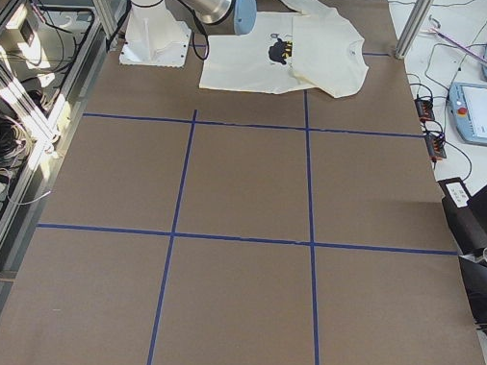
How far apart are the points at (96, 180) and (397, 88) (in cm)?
112.1
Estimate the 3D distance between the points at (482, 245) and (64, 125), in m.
2.248
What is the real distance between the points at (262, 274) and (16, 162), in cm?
166.0
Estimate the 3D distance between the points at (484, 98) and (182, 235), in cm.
128.9
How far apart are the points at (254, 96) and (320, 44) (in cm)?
40.5
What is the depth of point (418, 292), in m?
0.935
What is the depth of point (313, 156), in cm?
117.9
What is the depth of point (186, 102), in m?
1.307
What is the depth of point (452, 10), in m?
1.803
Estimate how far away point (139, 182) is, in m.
1.117
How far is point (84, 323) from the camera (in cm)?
89.3
